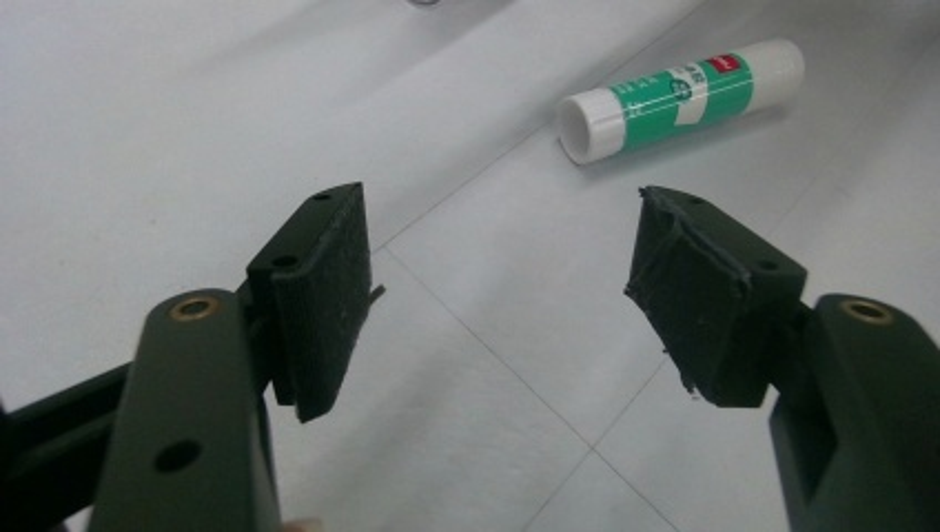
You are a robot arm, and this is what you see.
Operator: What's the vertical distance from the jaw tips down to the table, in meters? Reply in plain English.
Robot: I'd estimate 0.051 m.
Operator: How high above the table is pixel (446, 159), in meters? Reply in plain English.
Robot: It's 0.000 m up.
